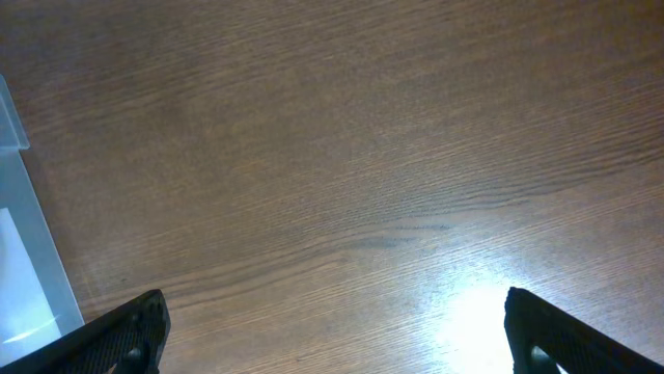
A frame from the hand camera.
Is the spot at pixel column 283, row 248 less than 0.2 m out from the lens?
No
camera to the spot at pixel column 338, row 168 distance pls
Maybe 0.287 m.
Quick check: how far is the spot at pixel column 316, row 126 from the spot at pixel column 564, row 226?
They're about 0.242 m apart.
